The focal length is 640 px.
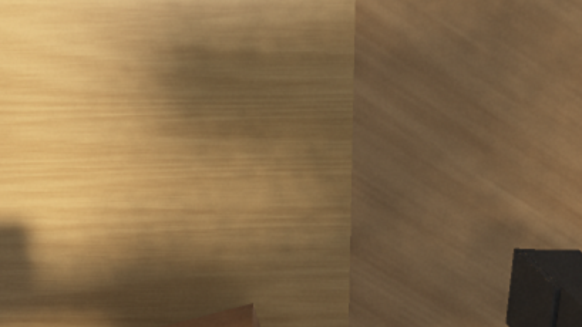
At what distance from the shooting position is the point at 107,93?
15.0cm

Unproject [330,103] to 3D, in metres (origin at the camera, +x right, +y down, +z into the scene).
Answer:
(0.009, -0.015, 0.153)

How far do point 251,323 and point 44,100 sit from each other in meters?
0.074

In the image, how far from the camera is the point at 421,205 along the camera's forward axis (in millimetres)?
163

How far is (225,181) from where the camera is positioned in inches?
6.21

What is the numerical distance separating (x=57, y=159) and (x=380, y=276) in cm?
8.7

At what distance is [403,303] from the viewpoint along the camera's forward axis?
170mm

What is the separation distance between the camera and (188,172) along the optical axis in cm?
15.6

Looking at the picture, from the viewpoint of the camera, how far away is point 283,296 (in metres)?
0.167

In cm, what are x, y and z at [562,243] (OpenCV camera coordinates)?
(6.8, 2.0, 16.8)

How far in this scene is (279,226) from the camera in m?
0.162

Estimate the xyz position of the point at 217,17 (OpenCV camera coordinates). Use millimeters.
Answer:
(-17, -34, 146)

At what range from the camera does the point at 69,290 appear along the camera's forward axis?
16.4 cm

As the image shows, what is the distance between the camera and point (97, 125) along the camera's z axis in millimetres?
152
